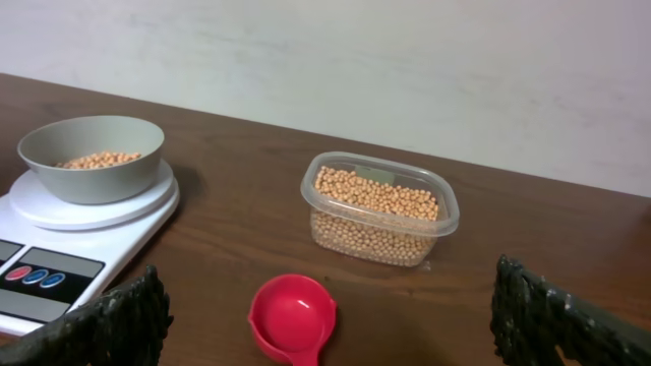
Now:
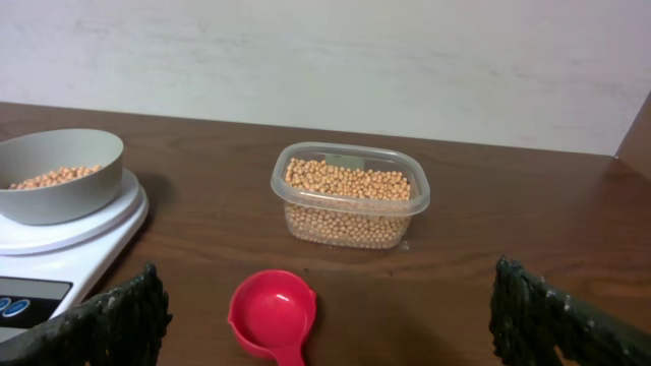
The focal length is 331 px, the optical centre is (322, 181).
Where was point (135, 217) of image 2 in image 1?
[167, 206]
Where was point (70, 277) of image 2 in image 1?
[103, 257]
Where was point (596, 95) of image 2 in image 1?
[641, 132]
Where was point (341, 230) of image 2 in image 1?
[365, 243]
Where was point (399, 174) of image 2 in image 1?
[427, 193]
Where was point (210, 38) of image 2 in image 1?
[253, 40]
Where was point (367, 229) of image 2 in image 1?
[392, 245]
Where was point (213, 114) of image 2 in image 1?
[246, 114]
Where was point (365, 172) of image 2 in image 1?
[394, 187]
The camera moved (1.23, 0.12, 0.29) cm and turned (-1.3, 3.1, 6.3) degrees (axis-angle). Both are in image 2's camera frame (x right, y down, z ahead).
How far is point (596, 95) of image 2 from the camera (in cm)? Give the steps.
In image 1: (641, 132)
Lens distortion: small
Without the rotation = (641, 132) rotated by (1.3, -3.1, -6.3) degrees = (602, 95)
Parallax in x = 602 - 596 = 6 px, too small to triangulate
Depth ~ 58.6 cm
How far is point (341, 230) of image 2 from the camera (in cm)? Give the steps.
In image 1: (365, 243)
Lens distortion: small
Without the rotation = (365, 243) rotated by (1.3, -3.1, -6.3) degrees = (353, 231)
Parallax in x = 353 - 341 = 12 px
Pixels from centre = 353 - 322 = 31 px
Depth = (focal length * move right - pixels from centre * move ahead) / parallax = (331 * 1.23 - 31 * 0.29) / 12 = (407.13 - 8.99) / 12 = 398.14 / 12 = 33.2 cm
